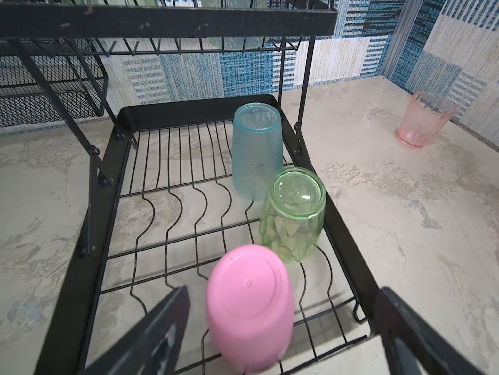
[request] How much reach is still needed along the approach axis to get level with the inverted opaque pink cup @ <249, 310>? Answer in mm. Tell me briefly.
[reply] About 29 millimeters, forward only.
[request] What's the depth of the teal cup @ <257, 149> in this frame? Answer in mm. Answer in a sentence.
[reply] The teal cup @ <257, 149> sits about 266 millimeters away.
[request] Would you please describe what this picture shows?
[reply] A black two-tier wire rack stands on a pale mottled surface with upside-down cups on its lower level, another cup off to the right, a blue and white patterned backdrop behind, and dark gripper fingers at the bottom edge.
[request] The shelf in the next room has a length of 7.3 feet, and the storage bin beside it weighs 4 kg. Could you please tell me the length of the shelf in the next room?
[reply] 7.3 feet
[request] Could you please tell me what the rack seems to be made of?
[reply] Black metal, likely coated wire
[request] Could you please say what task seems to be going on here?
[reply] The gripper seems to be placing cups on a drying rack or picking them up from it.
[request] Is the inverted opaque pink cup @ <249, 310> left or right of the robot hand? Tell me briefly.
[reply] Hmm, left.
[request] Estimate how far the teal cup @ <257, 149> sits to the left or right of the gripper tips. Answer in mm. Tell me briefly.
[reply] About 26 millimeters left.
